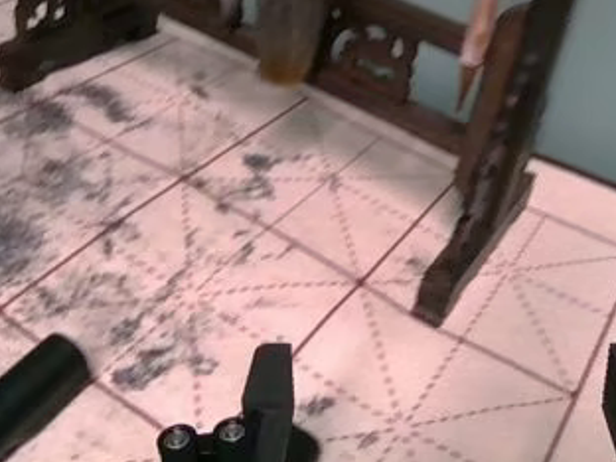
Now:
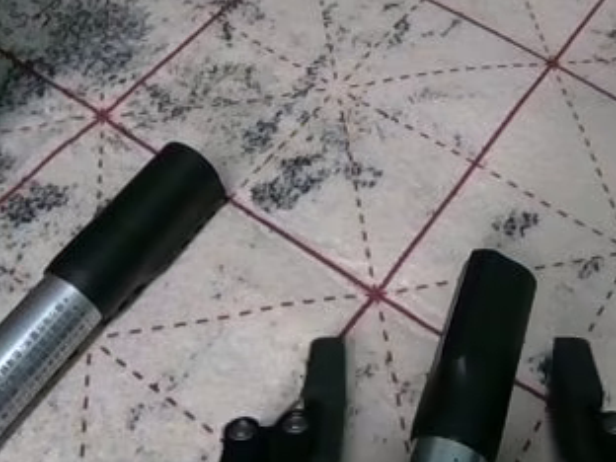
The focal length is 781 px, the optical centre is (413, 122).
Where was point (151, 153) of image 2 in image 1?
[34, 342]
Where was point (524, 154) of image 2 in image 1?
[329, 352]
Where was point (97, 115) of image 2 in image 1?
out of view
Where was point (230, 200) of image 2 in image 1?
[94, 381]
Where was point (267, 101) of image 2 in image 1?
[133, 304]
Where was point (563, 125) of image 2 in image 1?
[362, 330]
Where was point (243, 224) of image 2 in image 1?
[103, 400]
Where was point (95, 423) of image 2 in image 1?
out of view
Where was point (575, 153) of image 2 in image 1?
[368, 352]
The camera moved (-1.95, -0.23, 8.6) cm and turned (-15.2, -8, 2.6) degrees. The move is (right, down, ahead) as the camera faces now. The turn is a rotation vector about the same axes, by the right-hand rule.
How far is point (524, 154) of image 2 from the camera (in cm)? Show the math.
Same point in image 1: (329, 352)
Lens distortion: small
Corrected for the turn = (329, 352) rotated by (15.2, 8, -2.6) degrees = (446, 139)
Disparity in x = 446 - 524 = -78 px
Pixels from centre = 446 - 413 = 33 px
Depth = (focal length * move right - pixels from centre * move ahead) / disparity = (781 * (-1.95) - 33 * 8.6) / (-78) = (-1522.95 - 283.8) / (-78) = -1806.75 / (-78) = 23.2 cm
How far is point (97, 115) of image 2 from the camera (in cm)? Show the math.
Same point in image 1: out of view, so can't triangulate
Depth: about 22.8 cm
